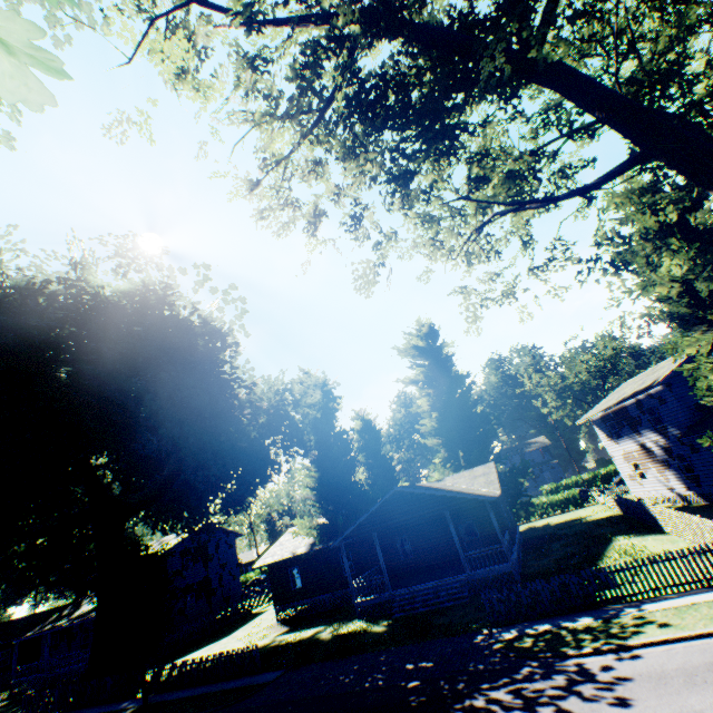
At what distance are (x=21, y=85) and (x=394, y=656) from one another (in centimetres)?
1936

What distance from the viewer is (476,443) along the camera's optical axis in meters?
38.6

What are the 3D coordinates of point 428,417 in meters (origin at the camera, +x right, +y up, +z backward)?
(8.10, -6.84, -40.19)

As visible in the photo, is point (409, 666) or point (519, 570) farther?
point (519, 570)

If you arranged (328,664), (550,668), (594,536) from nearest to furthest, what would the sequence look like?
1. (550,668)
2. (328,664)
3. (594,536)

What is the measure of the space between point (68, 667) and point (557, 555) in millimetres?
42205

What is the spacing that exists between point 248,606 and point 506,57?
157ft

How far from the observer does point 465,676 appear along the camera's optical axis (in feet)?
38.0

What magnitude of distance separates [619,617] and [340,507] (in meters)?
23.4

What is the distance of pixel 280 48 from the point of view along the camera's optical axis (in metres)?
6.56

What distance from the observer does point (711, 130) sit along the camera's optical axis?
5.32 meters

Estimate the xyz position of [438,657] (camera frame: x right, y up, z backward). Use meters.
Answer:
(3.10, -11.39, -13.48)

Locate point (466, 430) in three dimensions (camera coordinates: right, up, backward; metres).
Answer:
(11.79, -7.96, -38.31)

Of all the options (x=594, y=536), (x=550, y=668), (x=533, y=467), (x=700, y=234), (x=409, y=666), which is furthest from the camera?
(x=533, y=467)

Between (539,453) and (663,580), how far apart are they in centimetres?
7095

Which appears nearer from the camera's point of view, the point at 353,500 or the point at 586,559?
the point at 586,559

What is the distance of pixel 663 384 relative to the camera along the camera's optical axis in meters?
24.8

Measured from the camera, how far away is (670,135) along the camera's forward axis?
13.3 feet

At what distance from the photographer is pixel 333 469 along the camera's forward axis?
106ft

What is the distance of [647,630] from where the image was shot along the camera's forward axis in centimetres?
1082

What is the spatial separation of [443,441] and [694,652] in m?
29.7

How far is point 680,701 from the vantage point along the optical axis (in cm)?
782

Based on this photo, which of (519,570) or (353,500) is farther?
(353,500)
